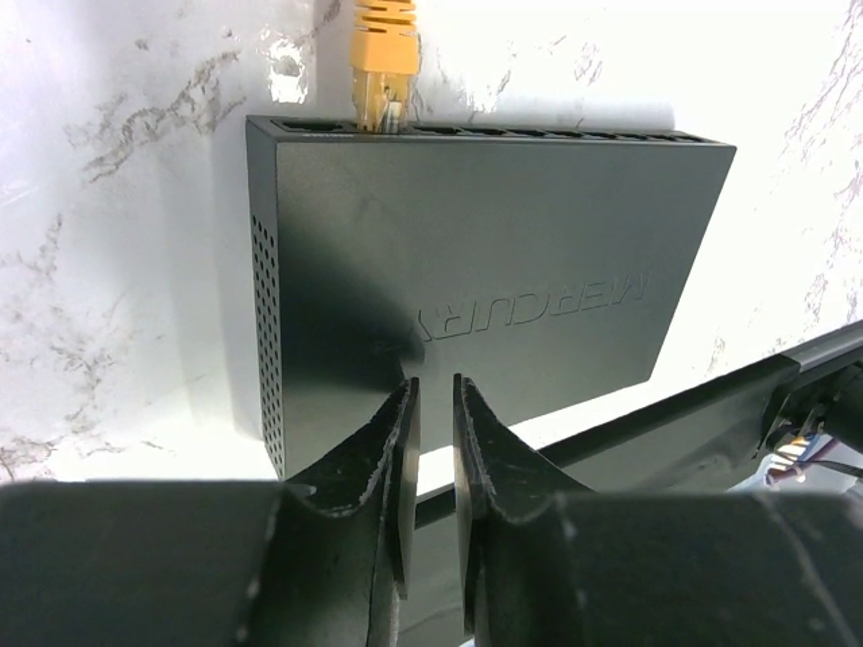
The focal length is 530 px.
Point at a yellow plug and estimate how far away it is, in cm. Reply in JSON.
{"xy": [384, 47], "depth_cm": 11.3}
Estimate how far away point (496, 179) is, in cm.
13.6
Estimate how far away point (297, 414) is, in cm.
13.8
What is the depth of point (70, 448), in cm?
13.7
